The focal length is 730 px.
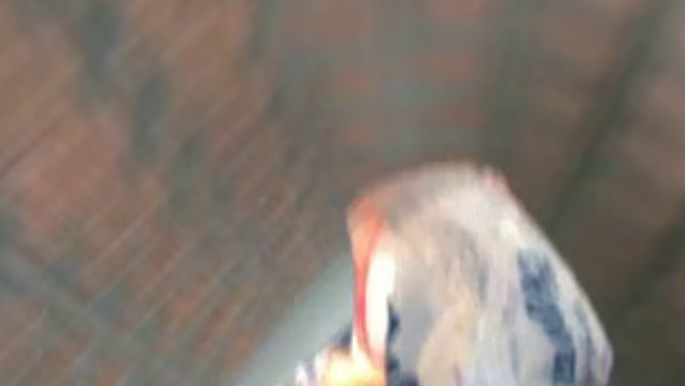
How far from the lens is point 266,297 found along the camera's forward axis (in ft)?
0.793

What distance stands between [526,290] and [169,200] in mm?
110

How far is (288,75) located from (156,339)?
0.078 metres

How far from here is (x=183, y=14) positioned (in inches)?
5.57

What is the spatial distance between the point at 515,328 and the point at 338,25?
119mm

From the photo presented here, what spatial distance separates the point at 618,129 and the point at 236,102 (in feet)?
0.329

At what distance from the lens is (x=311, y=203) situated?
0.229 metres

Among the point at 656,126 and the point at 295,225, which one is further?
the point at 295,225

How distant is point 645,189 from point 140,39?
143 millimetres

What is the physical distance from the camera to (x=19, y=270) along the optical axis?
0.483 feet

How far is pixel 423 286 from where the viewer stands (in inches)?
3.05

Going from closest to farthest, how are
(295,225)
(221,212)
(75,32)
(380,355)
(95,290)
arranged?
(380,355) → (75,32) → (95,290) → (221,212) → (295,225)

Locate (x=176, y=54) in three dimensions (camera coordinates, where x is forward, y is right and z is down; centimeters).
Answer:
(14.6, -3.1, -2.6)

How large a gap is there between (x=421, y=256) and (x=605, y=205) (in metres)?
0.163

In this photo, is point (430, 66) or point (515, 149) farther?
point (515, 149)

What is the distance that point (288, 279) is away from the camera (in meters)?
0.248

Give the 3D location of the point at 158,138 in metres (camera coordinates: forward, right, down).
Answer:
(0.156, -0.036, -0.011)

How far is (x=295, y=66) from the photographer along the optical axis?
178 millimetres

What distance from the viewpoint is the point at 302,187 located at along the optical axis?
8.57 inches

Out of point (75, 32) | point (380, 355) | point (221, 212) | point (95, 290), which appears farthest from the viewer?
point (221, 212)

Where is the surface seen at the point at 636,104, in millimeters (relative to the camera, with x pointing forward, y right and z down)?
(179, 76, -23)

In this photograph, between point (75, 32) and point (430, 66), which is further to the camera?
point (430, 66)

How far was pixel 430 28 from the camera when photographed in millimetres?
195
